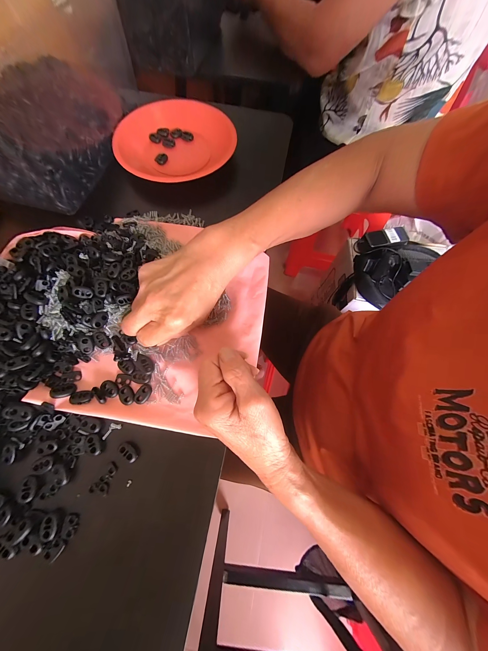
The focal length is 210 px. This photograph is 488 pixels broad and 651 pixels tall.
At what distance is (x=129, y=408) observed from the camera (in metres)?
0.226

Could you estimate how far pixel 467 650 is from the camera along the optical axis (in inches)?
6.08

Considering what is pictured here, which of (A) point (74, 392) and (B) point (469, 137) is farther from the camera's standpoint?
(A) point (74, 392)

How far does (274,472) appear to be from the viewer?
171mm

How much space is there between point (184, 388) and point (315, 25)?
74.7cm

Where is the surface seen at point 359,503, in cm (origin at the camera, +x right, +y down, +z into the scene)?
(11.4, 17.5, 20.4)

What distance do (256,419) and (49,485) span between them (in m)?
0.226

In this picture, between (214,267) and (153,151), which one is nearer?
(214,267)

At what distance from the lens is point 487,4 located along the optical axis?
35.2 centimetres

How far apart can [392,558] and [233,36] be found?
1004 millimetres

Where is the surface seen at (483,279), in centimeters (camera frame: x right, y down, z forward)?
(19.7, -3.8, 17.0)

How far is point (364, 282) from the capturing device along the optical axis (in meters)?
0.601

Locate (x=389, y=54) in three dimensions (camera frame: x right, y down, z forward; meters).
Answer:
(0.299, -0.556, 0.425)

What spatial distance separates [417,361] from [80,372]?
362 millimetres

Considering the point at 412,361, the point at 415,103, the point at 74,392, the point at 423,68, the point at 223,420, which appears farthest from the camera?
the point at 415,103

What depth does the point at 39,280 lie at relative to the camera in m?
0.243

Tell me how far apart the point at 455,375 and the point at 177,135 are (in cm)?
52.1

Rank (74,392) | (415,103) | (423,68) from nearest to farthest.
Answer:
(74,392)
(423,68)
(415,103)

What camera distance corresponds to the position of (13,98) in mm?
278

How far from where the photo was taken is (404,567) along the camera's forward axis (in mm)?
176

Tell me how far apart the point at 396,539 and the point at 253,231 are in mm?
323

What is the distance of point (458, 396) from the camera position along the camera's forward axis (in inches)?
6.80

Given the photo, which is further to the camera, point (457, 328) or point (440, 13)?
point (440, 13)
